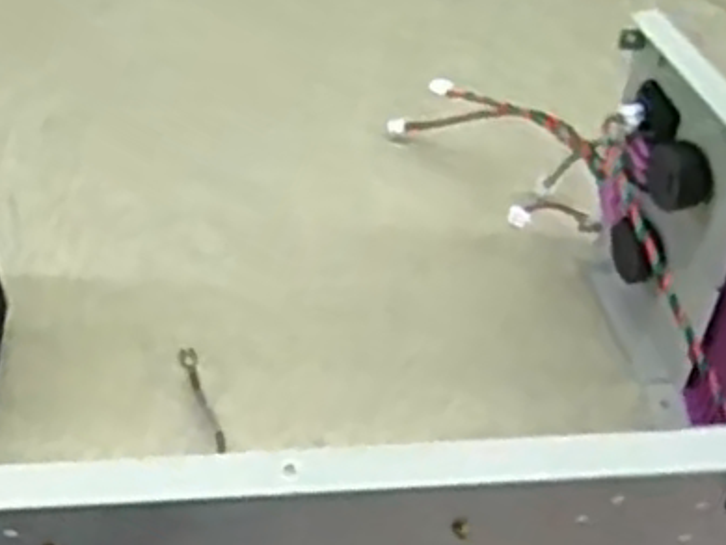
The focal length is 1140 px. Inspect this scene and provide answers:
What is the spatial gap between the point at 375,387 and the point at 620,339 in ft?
0.387

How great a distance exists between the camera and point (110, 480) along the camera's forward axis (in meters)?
0.317

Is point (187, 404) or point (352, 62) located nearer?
point (187, 404)

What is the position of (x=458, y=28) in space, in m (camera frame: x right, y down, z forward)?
(0.057, -0.145, 0.707)

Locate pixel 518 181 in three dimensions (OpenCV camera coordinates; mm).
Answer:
(81, -47, 608)

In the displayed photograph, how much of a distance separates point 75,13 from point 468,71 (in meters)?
0.249

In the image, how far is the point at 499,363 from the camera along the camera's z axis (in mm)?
528

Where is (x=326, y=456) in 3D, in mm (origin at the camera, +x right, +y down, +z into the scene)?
(-10, 53, 320)

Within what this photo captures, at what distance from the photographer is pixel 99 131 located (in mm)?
652

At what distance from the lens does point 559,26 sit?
0.702m

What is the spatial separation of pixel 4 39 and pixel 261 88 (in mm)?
170

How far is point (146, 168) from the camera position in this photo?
0.632 meters

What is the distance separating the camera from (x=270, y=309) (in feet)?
1.827

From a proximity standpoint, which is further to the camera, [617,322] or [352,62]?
[352,62]

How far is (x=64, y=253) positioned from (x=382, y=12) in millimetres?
261

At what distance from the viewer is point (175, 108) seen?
66.4 centimetres

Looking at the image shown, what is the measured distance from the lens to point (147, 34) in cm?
70.6

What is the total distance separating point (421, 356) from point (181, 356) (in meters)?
0.114

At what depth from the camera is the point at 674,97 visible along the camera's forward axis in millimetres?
482

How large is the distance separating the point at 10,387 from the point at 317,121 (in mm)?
237
